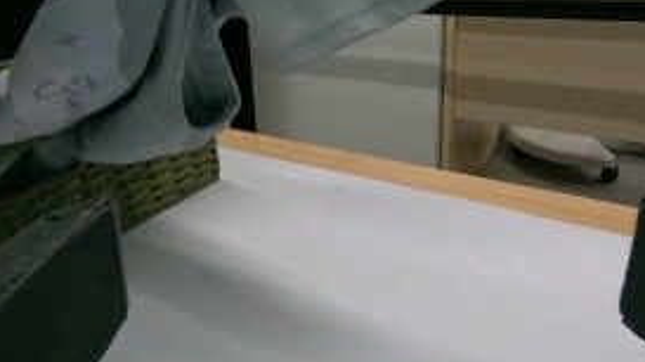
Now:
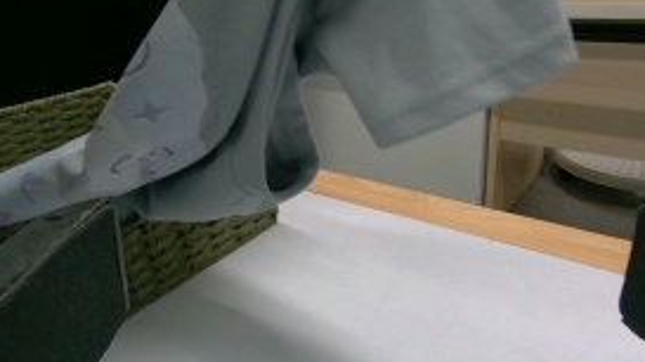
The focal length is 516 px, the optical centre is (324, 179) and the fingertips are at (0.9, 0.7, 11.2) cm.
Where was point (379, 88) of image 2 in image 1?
[278, 23]
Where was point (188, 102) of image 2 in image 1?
[105, 32]
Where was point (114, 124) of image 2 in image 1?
[35, 50]
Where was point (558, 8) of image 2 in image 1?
out of view
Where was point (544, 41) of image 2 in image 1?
out of view
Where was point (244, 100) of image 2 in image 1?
[158, 34]
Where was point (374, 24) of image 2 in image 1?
out of view
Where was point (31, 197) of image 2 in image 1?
out of view
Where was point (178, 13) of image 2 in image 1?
out of view
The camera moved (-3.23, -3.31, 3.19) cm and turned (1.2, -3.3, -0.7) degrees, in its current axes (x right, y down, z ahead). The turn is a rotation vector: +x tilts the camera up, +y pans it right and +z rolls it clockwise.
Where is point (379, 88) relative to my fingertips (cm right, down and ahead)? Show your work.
Match in image 1: (278, 23)
Lens distortion: small
With the camera's turn undone = (278, 23) rotated by (-1.2, 3.3, 0.7) degrees = (310, 35)
Shift in x = 310 - 379 = -69 px
Pixels from centre = 310 - 324 = -14 px
Depth = (focal length × move right - pixels from centre × move ahead) / shift = (516 × (-3.23) - (-14) × 3.19) / (-69) = (-1666.68 - (-44.66)) / (-69) = -1622.02 / (-69) = 23.5 cm
Right of the camera = (x - centre x) × depth / focal length = (379 - 324) × 23.5 / 516 = 2.5 cm
Down from the camera = (y - centre y) × depth / focal length = (88 - 179) × 23.5 / 516 = -4.1 cm
Offset = (right, down, depth) - fingertips = (2.5, -4.1, 23.5) - (0.9, 0.7, 11.2) = (1.6, -4.8, 12.3) cm
Would the fingertips close on that exact spot? no
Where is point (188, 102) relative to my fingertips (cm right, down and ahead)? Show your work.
Match in image 1: (105, 32)
Lens distortion: small
With the camera's turn undone = (105, 32) rotated by (-1.2, 3.3, 0.7) degrees = (142, 44)
Shift in y = 44 - 102 = -58 px
Pixels from centre = 44 - 179 = -135 px
Depth = (focal length × move down - pixels from centre × move ahead) / shift = (516 × (-3.31) - (-135) × 3.19) / (-58) = (-1707.96 - (-430.65)) / (-58) = -1277.31 / (-58) = 22.0 cm
Right of the camera = (x - centre x) × depth / focal length = (188 - 324) × 22.0 / 516 = -5.8 cm
Down from the camera = (y - centre y) × depth / focal length = (102 - 179) × 22.0 / 516 = -3.3 cm
Offset = (right, down, depth) - fingertips = (-5.8, -3.3, 22.0) - (0.9, 0.7, 11.2) = (-6.7, -4.0, 10.8) cm
Would the fingertips close on that exact spot? no
